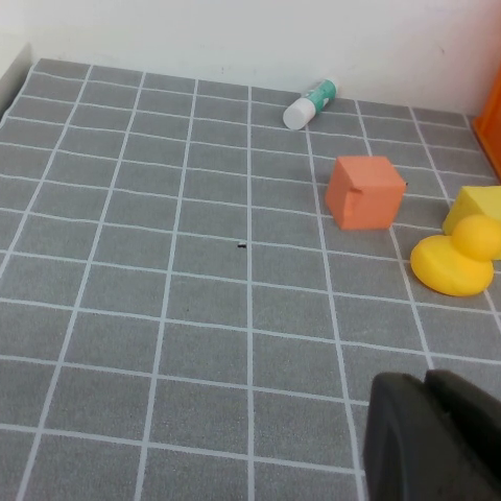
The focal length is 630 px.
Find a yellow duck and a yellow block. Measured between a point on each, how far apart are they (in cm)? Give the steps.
Yellow duck: pixel (453, 265), depth: about 37.3 cm
Yellow block: pixel (491, 200), depth: about 40.0 cm
Offset in the image plane: about 5.4 cm
Depth offset = 40.0 - 37.3 = 2.7 cm
Straight-line distance = sqrt(offset in the image plane^2 + depth offset^2) = sqrt(5.4^2 + 2.7^2) = 6.0 cm
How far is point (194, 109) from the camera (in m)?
0.54
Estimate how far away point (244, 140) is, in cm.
50.6
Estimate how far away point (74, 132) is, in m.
0.49
